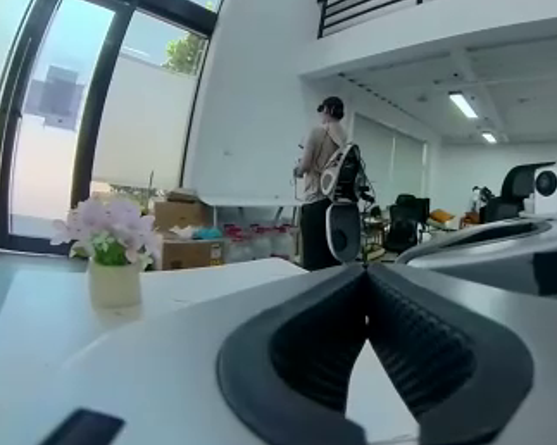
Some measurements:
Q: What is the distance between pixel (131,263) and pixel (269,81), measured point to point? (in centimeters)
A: about 292 cm
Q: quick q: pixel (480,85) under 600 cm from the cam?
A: yes
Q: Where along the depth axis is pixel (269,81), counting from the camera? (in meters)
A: about 2.84 m
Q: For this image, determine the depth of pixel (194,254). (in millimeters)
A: about 2008 mm
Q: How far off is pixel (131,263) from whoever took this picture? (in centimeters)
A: about 47 cm
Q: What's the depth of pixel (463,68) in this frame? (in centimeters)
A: about 210 cm
